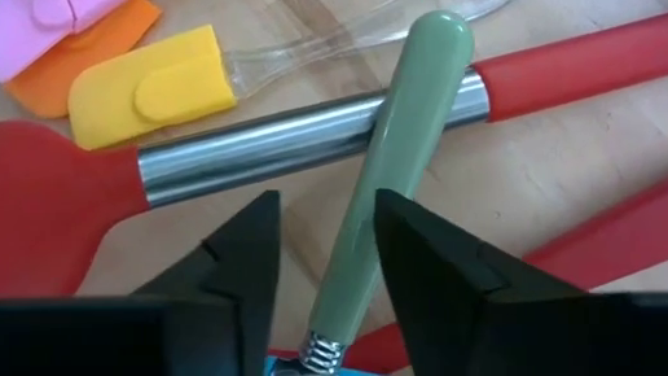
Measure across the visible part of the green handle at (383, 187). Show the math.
True size ≈ 10.0 cm
Opposite edges: (324, 336), (453, 13)
Size in pixels = √((453 − 324)² + (336 − 13)²) = 348 px
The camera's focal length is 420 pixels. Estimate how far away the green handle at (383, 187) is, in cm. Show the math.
Depth = focal length × true size ÷ size in pixels = 420 × 10.0 ÷ 348 = 12.1 cm
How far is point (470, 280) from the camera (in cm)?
6.3
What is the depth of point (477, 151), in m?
0.150
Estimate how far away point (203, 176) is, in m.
0.125
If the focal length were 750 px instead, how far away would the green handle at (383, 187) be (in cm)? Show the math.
Depth = focal length × true size ÷ size in pixels = 750 × 10.0 ÷ 348 = 21.6 cm
